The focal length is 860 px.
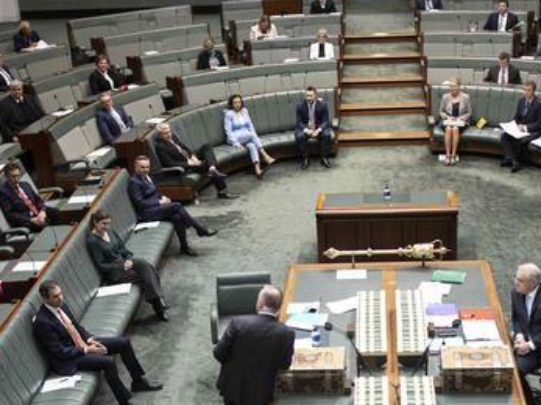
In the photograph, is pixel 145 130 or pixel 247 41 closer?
pixel 145 130

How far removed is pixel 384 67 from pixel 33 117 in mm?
6298

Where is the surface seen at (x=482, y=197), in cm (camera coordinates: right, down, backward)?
(282, -8, -1126)

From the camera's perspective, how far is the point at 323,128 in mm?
12789

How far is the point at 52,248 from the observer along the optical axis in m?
8.07

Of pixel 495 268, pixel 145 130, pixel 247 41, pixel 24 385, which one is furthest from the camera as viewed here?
pixel 247 41

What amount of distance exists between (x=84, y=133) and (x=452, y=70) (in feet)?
19.6

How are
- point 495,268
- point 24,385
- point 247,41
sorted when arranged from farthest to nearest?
point 247,41, point 495,268, point 24,385

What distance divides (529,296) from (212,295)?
372cm

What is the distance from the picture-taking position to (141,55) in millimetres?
16286

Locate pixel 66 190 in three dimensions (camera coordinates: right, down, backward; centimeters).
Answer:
(-263, -15, -1135)

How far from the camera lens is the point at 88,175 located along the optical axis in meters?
10.7

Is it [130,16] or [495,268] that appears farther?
[130,16]

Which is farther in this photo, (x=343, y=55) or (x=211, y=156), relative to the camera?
(x=343, y=55)

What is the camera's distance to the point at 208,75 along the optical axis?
1383 cm

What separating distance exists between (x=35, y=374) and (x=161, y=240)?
299 cm

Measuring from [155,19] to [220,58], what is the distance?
414 centimetres

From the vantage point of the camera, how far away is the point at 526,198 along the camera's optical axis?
11.1 meters

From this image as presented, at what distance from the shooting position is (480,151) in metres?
12.8

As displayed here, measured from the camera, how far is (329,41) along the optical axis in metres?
15.3

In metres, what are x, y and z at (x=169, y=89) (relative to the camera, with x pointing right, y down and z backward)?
(-1.60, -1.79, -13.87)

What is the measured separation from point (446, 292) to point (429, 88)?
7106mm

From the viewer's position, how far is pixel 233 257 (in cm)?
1002
